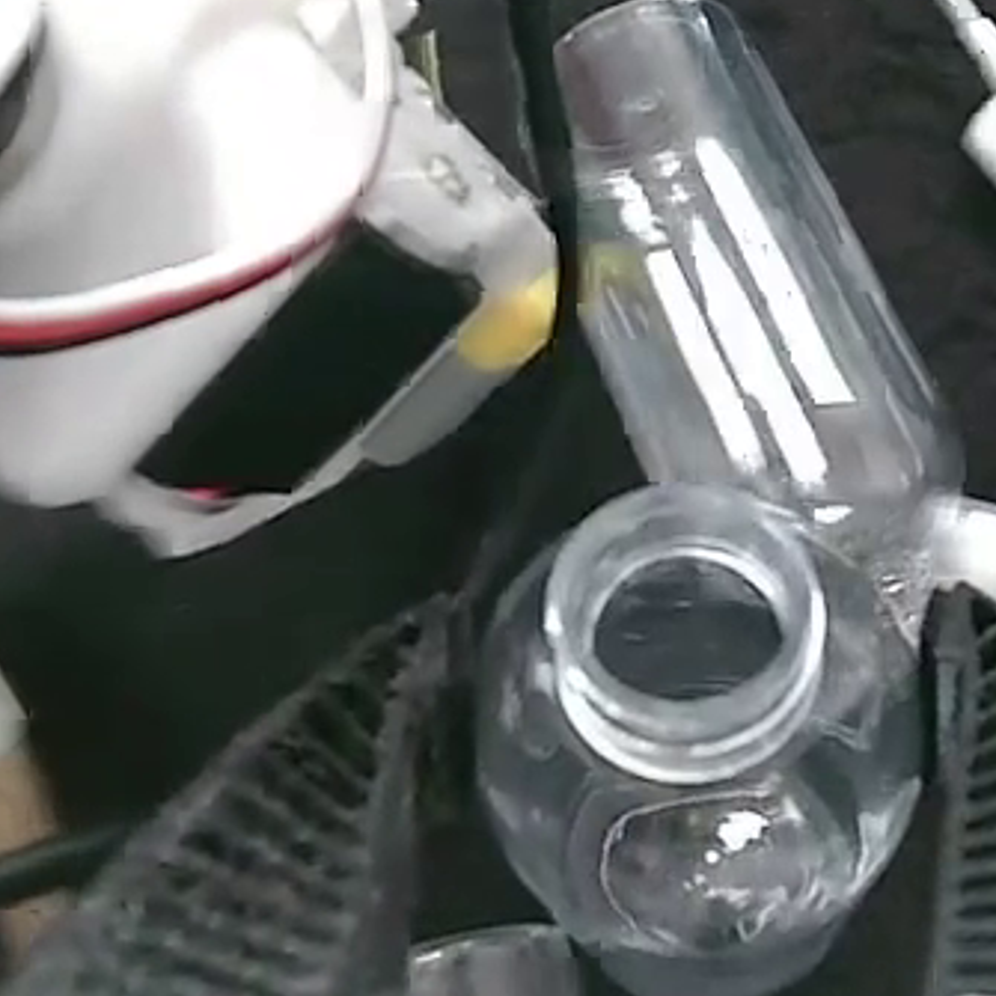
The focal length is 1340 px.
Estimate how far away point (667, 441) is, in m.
0.20
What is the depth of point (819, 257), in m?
0.21
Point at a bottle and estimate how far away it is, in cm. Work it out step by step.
Position in the image: (750, 346)
Opposite edges: (612, 395), (869, 263)
Size in the image = √((869 − 612)² + (395 − 263)²) = 289 px
Physical size ≈ 4.5 cm
Distance from the camera = focal length × physical size / size in the image = 1340 × 4.5 / 289 = 20.9 cm
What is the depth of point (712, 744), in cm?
12.2
